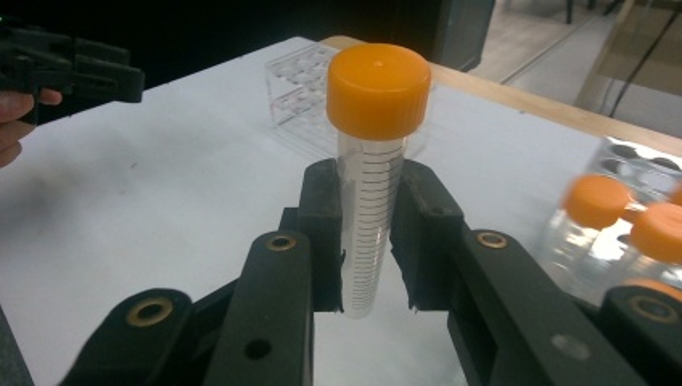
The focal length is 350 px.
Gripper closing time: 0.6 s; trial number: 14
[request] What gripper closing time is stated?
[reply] The stated gripper closing time is 0.6 s.
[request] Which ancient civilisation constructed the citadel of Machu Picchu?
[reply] The citadel of Machu Picchu was constructed by the Inca civilisation.
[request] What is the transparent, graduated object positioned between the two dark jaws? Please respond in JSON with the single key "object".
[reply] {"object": "capped plastic tube"}
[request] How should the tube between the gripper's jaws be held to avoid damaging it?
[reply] It should be held upright with gentle, even pressure so that the plastic is neither crushed nor allowed to slip.
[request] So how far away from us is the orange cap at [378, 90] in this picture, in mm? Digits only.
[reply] 60
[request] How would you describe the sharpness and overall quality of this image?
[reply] The image is somewhat soft and grainy, with the objects on the right appearing noticeably blurred.
